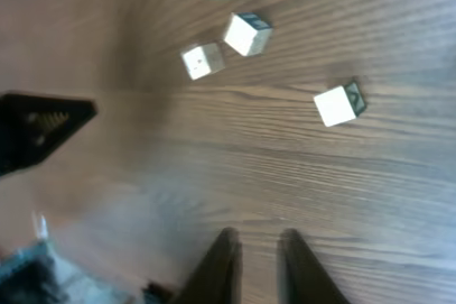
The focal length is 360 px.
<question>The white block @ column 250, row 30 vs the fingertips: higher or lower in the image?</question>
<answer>Higher</answer>
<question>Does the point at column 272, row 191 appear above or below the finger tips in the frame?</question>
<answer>Above</answer>
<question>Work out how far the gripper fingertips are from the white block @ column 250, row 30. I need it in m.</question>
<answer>Approximately 0.276 m</answer>
